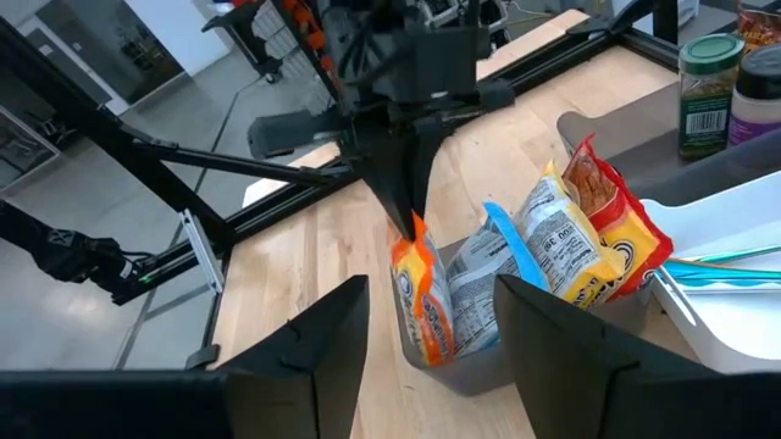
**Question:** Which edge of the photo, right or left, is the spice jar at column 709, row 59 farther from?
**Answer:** Left.

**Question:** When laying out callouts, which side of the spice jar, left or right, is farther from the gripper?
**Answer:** Right.

